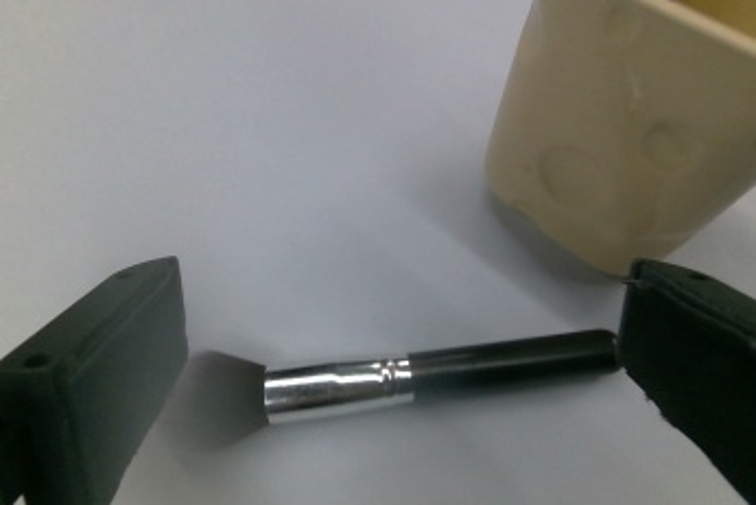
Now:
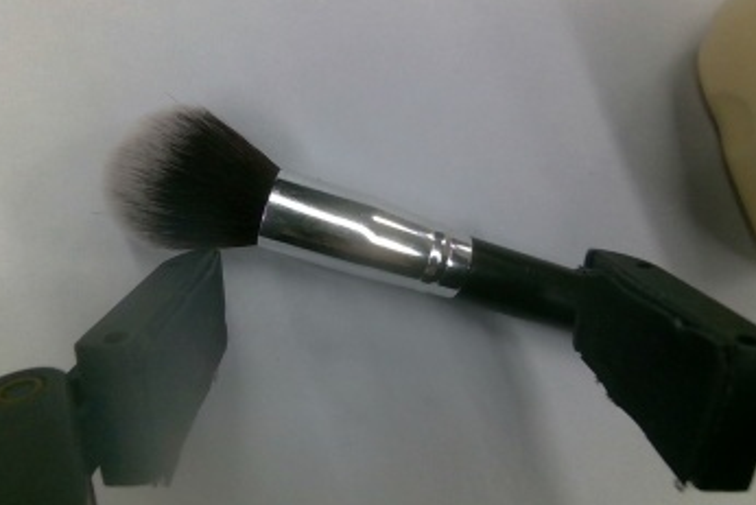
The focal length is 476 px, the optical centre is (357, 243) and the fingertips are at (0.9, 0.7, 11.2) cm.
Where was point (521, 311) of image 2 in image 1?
[469, 388]
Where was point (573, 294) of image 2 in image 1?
[505, 356]
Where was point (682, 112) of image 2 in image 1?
[506, 218]
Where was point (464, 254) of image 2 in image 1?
[405, 367]
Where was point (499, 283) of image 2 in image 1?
[438, 375]
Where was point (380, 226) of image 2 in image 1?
[342, 370]
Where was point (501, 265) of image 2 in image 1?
[435, 362]
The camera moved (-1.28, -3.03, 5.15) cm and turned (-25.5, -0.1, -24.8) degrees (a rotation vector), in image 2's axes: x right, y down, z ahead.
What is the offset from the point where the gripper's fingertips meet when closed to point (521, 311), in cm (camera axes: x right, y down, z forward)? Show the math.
Match in image 1: (469, 388)
Lens distortion: small
Corrected for the turn = (469, 388) rotated by (25.5, 0.1, 24.8) degrees = (441, 210)
Parallax in y = 210 − 311 = -101 px
Pixels from centre = 210 − 243 = -33 px
Depth = (focal length × move down − pixels from centre × move ahead) ÷ parallax = (476 × (-3.03) − (-33) × 5.15) ÷ (-101) = (-1442.28 − (-169.95)) ÷ (-101) = -1272.33 ÷ (-101) = 12.6 cm
Right of the camera = (x − centre x) × depth ÷ focal length = (521 − 357) × 12.6 ÷ 476 = 4.3 cm
Down from the camera = (y − centre y) × depth ÷ focal length = (311 − 243) × 12.6 ÷ 476 = 1.8 cm
From the fingertips = (right, down, depth) − fingertips = (4.3, 1.8, 12.6) − (0.9, 0.7, 11.2) = (3.4, 1.1, 1.4) cm
If I closed now, would that point be between the fingertips? maybe
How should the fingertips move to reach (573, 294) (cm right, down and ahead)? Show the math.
Match in image 1: (505, 356)
Lens distortion: small
Corrected for the turn = (505, 356) rotated by (25.5, 0.1, 24.8) degrees = (487, 198)
Parallax in y = 198 − 294 = -96 px
Pixels from centre = 198 − 243 = -45 px
Depth = (focal length × move down − pixels from centre × move ahead) ÷ parallax = (476 × (-3.03) − (-45) × 5.15) ÷ (-96) = (-1442.28 − (-231.75)) ÷ (-96) = -1210.53 ÷ (-96) = 12.6 cm
Right of the camera = (x − centre x) × depth ÷ focal length = (573 − 357) × 12.6 ÷ 476 = 5.7 cm
Down from the camera = (y − centre y) × depth ÷ focal length = (294 − 243) × 12.6 ÷ 476 = 1.4 cm
From the fingertips = (right, down, depth) − fingertips = (5.7, 1.4, 12.6) − (0.9, 0.7, 11.2) = (4.8, 0.7, 1.4) cm
If I closed now, would that point be between the fingertips? maybe
